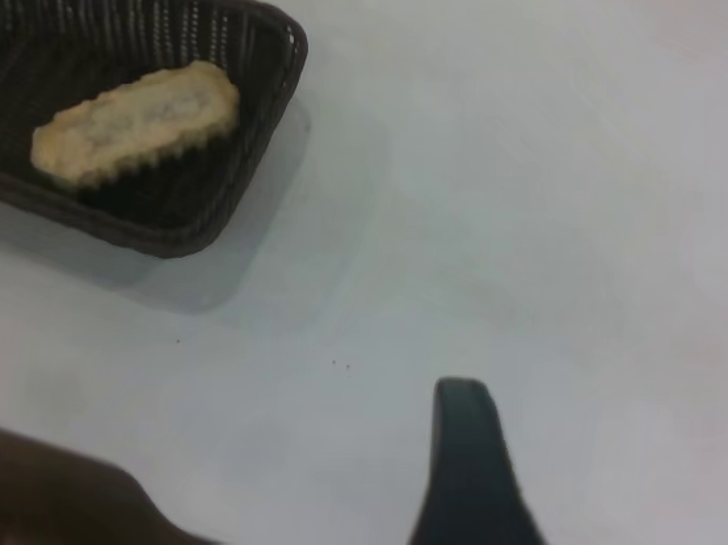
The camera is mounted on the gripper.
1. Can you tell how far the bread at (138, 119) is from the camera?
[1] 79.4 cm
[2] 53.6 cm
2
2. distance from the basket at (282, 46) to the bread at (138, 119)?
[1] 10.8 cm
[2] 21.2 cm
1
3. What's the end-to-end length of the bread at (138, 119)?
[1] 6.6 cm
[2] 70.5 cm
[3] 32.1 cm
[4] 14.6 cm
4
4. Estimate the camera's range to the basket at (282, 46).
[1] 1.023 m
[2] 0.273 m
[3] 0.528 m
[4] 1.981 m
3
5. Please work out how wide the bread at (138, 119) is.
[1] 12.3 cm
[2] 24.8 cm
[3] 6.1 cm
3
